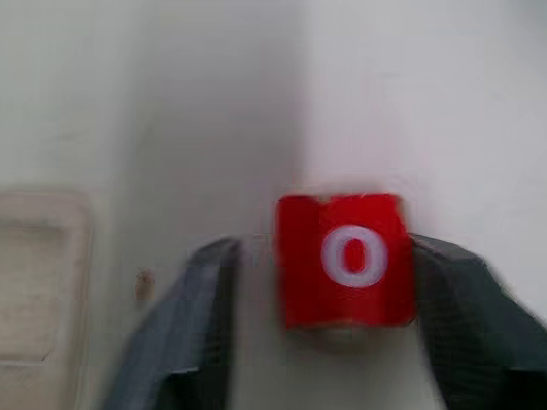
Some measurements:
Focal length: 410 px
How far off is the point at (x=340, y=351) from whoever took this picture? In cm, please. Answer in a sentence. The point at (x=340, y=351) is at a depth of 9.8 cm.
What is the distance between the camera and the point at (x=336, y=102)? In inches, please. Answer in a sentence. The point at (x=336, y=102) is at a depth of 4.5 in.
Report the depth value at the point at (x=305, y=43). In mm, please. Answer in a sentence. The distance from the camera to the point at (x=305, y=43) is 120 mm.
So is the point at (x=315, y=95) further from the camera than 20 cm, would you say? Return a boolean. False
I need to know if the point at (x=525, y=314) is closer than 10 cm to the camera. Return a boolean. True
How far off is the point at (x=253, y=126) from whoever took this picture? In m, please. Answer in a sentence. The estimated depth of the point at (x=253, y=126) from the camera is 0.115 m.
